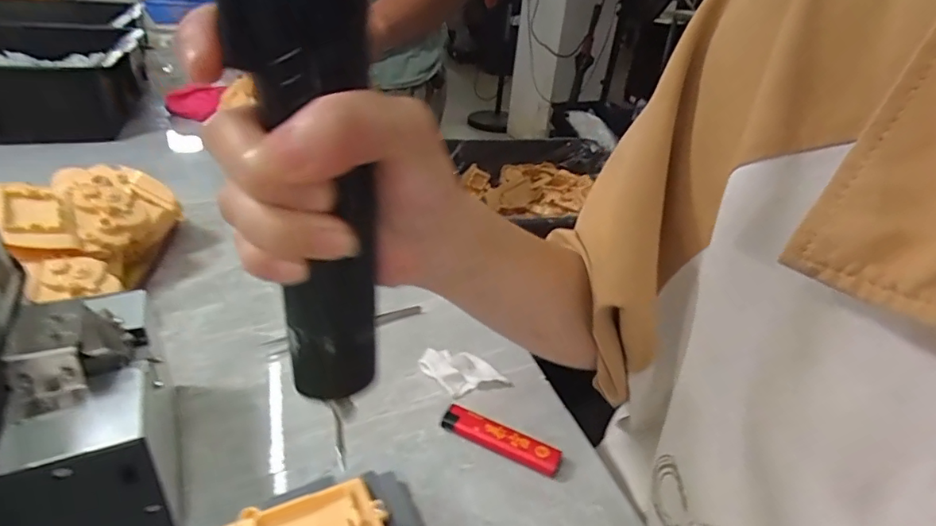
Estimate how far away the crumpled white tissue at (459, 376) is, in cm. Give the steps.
Edge pixels: (418, 360), (511, 385)
True span ≈ 7.2 cm
Apparent span = √((511 - 418)² + (385 - 360)²) = 96 px
Focal length ≈ 510 px
Distance = focal length · true span / apparent span = 510 · 7.2 / 96 = 38.2 cm
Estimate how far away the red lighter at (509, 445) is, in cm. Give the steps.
Edge pixels: (444, 413), (560, 466)
True span ≈ 8.2 cm
Apparent span = √((560 - 444)² + (466 - 413)²) = 128 px
Distance = focal length · true span / apparent span = 510 · 8.2 / 128 = 32.7 cm
